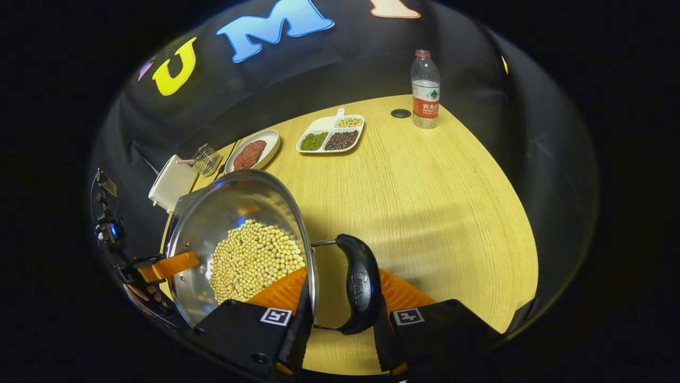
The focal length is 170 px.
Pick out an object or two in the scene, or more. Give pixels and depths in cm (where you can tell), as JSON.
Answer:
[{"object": "wooden table", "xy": [425, 202], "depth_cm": 24.5}, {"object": "pot", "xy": [239, 202], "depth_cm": 21.1}, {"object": "water bottle", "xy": [425, 88]}]

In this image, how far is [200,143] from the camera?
58.5 centimetres

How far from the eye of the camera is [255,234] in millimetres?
213

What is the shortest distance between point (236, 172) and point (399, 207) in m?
0.241

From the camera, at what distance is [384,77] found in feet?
1.387

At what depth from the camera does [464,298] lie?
14.2 cm

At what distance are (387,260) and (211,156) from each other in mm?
688

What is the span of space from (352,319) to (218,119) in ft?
2.637

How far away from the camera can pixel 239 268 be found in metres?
0.190

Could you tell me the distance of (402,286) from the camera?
0.096m

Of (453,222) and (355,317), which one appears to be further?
(453,222)

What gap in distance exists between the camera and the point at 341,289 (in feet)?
0.676

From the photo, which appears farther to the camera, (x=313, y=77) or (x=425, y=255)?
(x=313, y=77)

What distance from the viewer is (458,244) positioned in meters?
0.191

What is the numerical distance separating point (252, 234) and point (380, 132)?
13.91 inches

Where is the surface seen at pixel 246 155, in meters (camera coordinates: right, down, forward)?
(-0.284, -0.136, 0.444)

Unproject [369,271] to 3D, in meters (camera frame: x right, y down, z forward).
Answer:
(0.017, 0.053, 0.095)
